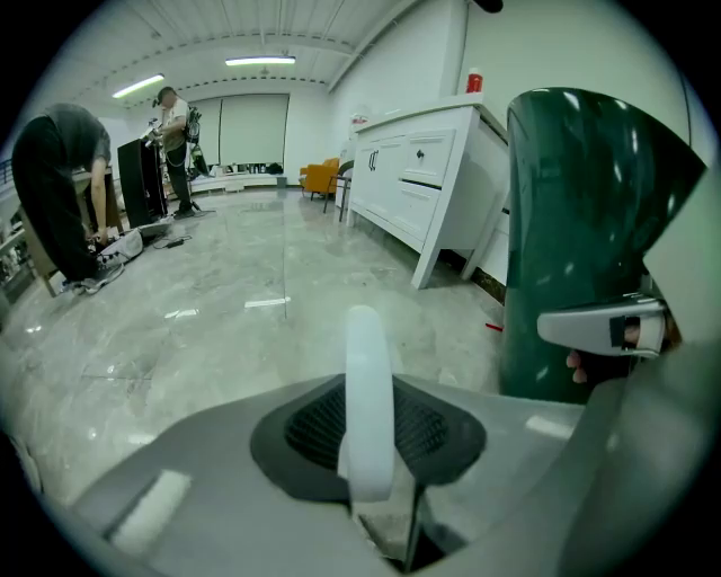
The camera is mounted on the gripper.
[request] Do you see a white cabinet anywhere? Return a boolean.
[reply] true
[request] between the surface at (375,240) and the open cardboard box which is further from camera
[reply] no open cardboard box visible
